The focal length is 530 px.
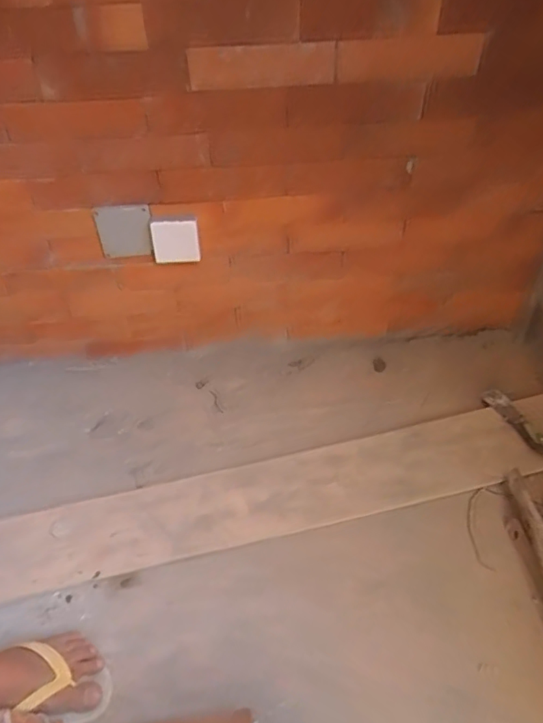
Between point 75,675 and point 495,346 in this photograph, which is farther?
point 495,346

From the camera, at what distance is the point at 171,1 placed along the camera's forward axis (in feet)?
2.523

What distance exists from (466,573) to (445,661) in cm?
14.1

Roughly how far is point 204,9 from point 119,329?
62.6 centimetres

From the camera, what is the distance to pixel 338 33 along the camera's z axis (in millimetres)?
787

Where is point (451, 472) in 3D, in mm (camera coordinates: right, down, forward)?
(324, 200, 960)

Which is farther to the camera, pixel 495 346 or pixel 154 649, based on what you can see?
pixel 495 346

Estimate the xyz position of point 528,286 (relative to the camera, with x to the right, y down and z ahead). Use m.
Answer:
(0.505, -0.147, 1.050)

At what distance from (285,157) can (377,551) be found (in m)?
0.674

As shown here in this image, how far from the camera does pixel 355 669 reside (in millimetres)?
738

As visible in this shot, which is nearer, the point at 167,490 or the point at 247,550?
the point at 247,550

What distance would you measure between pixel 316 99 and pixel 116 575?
82.8cm

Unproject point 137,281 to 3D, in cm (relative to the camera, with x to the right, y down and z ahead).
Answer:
(-27.0, -16.1, 107.9)

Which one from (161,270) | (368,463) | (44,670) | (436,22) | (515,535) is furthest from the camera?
(161,270)

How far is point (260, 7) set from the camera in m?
0.769

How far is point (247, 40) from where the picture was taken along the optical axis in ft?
2.610

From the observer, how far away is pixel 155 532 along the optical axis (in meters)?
0.890

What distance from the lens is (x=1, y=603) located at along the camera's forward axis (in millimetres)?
798

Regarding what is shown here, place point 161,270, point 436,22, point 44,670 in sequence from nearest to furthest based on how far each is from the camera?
point 44,670, point 436,22, point 161,270

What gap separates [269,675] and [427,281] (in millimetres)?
778

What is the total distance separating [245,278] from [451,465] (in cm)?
53.2

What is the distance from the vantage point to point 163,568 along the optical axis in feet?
2.774

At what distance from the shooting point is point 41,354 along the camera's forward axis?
1165mm
